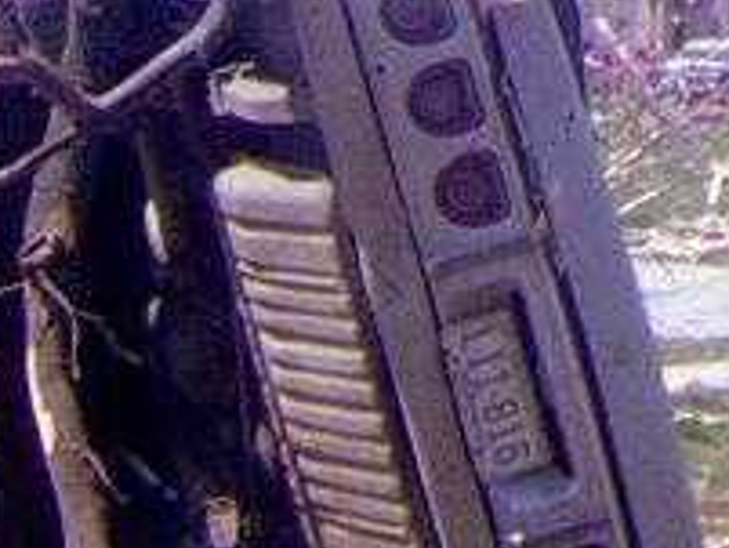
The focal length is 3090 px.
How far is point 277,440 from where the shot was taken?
222 inches

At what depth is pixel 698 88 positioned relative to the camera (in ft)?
97.3

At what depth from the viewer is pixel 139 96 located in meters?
5.59

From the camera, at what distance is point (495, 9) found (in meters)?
5.21

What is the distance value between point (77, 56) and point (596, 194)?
1.22m

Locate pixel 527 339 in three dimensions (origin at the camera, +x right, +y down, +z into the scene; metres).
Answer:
(0.27, 0.11, 5.15)

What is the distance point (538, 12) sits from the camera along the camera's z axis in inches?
206

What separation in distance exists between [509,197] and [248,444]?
92 cm

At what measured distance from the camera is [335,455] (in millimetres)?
5383

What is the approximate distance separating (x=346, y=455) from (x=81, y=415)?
96 centimetres

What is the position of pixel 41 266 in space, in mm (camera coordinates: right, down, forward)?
(-640, -15, 6133)

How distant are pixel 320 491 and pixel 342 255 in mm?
491

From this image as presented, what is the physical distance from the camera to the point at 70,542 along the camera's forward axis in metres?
5.95

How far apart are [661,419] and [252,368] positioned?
0.83 meters

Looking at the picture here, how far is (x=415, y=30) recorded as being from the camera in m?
5.16

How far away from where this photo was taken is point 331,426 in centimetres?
536

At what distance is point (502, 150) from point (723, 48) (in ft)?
185

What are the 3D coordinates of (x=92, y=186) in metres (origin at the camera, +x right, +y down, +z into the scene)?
(-0.55, -0.17, 6.19)
